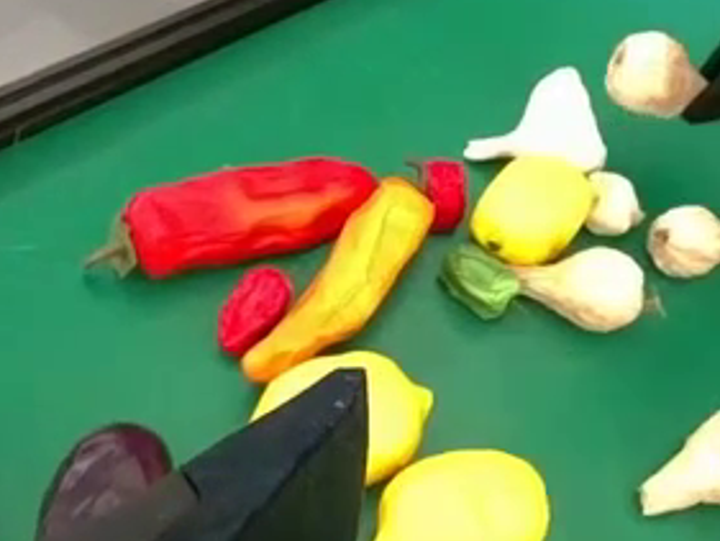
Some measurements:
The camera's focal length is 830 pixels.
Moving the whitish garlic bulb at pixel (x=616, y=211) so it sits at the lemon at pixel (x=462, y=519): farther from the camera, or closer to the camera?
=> Closer
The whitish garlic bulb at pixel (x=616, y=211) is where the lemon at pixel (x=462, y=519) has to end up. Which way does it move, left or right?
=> Right
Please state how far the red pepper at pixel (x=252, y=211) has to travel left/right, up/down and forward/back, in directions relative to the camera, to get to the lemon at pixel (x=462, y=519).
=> 8.9 centimeters right, 11.1 centimeters down, 7.1 centimeters back
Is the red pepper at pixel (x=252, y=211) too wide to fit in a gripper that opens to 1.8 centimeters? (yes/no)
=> Yes
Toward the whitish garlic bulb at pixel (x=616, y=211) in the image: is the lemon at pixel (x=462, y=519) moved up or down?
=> Up
